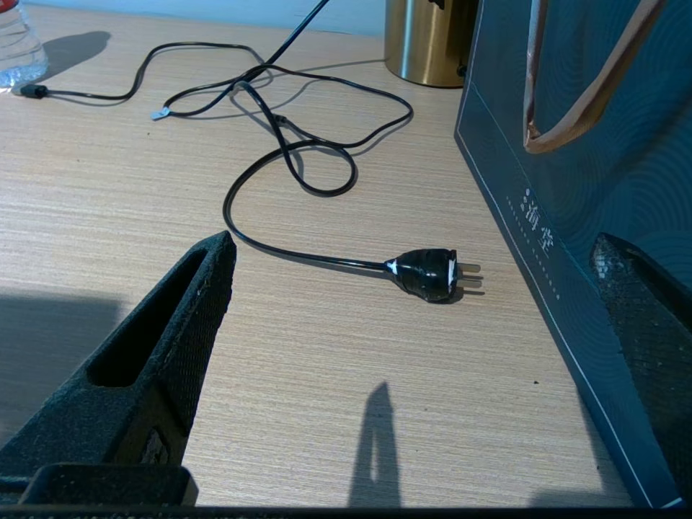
How far is pixel column 688, row 365 away from the dark gift bag seen at column 670, row 143 (mm)? Answer: Straight line: 133 mm.
How far is the black two-pin plug seen at column 427, row 273 away from pixel column 658, row 306 (mm)? Answer: Straight line: 201 mm.
How far is pixel column 598, row 491 away from pixel column 585, row 326 (mm)? Answer: Straight line: 81 mm.
How far is pixel column 463, row 34 away from pixel column 508, row 241 (mm)? Answer: Straight line: 248 mm.
